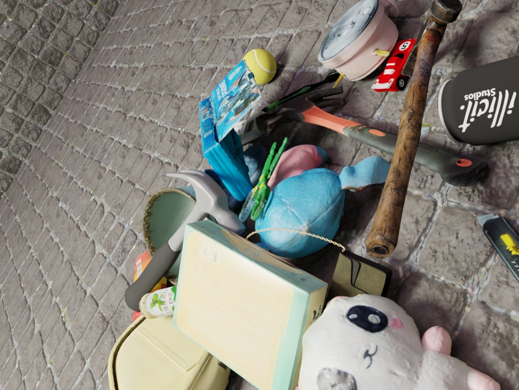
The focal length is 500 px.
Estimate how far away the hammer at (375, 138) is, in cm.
63.5
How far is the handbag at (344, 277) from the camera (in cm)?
56.0
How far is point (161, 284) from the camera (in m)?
0.846
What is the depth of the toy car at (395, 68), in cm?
69.3
